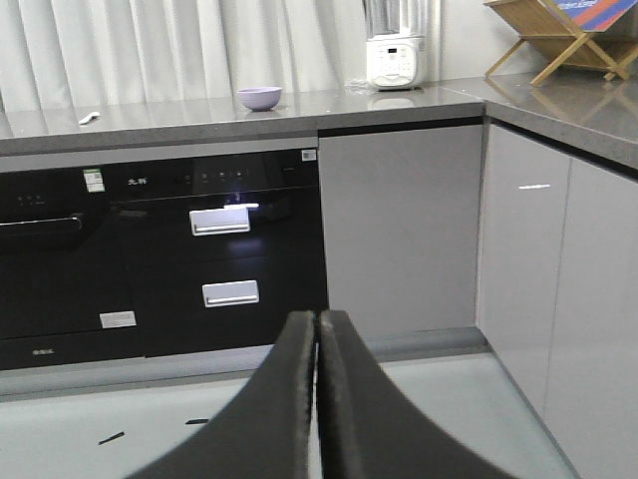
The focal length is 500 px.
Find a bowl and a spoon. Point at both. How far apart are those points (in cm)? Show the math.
Bowl: pixel (259, 97), depth ≈ 141.4 cm
Spoon: pixel (88, 118), depth ≈ 149.6 cm
Offset in the image plane ≈ 52.3 cm
Depth offset = 149.6 - 141.4 = 8.2 cm
Straight-line distance = √(offset in the image plane² + depth offset²) = √(52.3² + 8.2²) = 52.9 cm
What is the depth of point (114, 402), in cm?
156.4
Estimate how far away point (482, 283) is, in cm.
149.5
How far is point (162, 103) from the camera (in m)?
1.813
